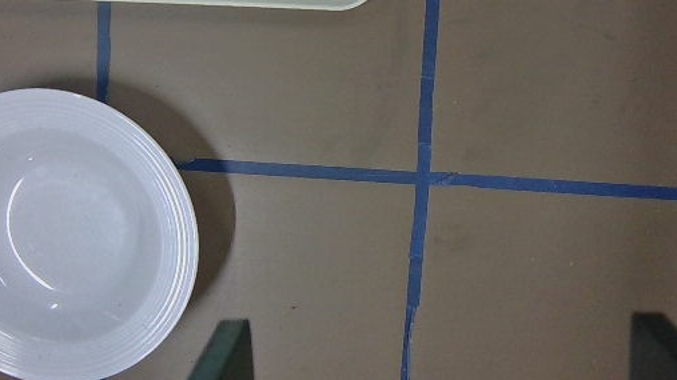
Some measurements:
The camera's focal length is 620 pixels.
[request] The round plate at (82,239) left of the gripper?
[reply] yes
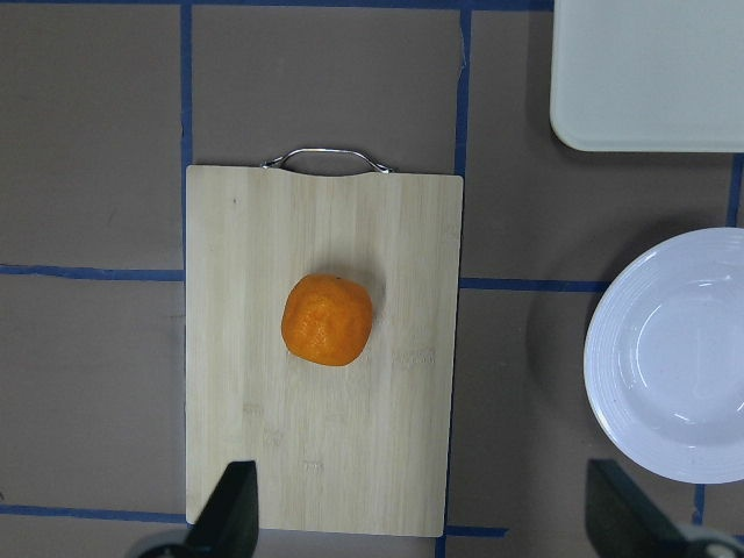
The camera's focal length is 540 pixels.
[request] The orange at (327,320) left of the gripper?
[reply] yes
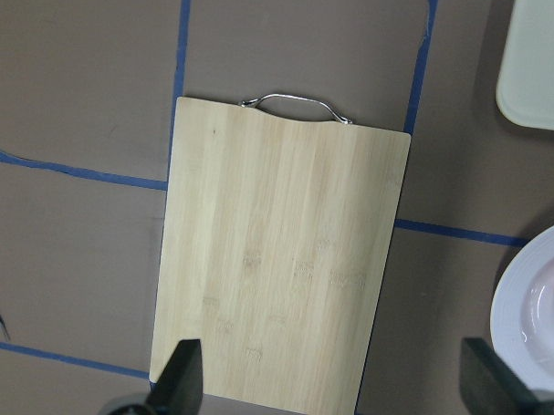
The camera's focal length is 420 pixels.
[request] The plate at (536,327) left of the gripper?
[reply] no
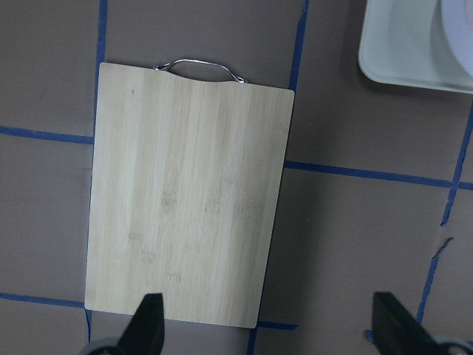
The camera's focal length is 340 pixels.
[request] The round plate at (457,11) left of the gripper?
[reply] no
